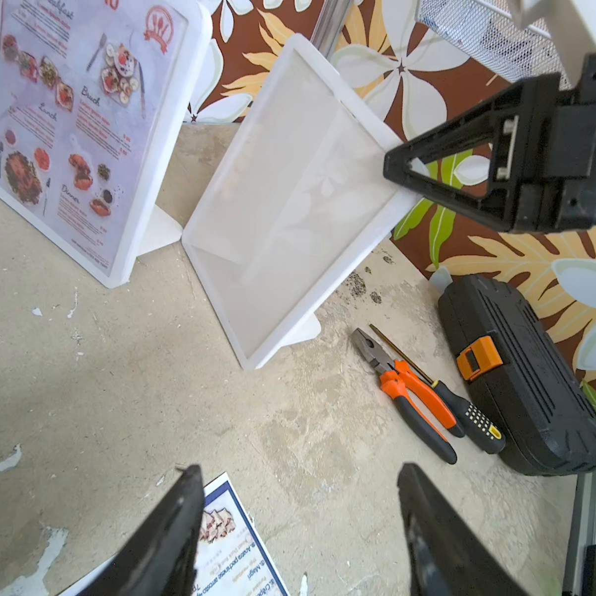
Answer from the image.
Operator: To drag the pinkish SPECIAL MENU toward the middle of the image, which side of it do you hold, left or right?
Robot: Right
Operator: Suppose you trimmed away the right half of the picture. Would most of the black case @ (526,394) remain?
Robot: No
